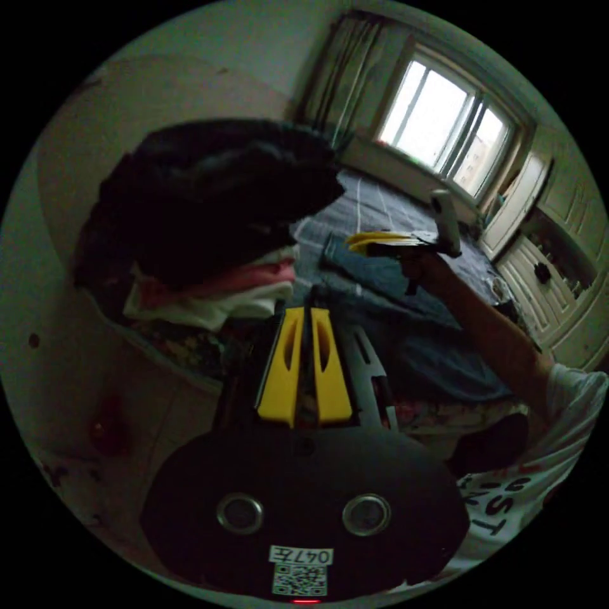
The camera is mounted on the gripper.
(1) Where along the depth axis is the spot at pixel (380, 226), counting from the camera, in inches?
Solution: 36.6in.
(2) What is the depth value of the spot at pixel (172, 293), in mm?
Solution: 284mm.
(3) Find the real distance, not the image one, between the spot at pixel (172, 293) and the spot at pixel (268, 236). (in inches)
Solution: 8.9in.
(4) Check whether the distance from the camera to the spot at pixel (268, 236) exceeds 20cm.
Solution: Yep.
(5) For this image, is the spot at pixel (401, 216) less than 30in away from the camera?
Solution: Nope.
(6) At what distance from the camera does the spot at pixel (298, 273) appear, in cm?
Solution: 49.4cm.
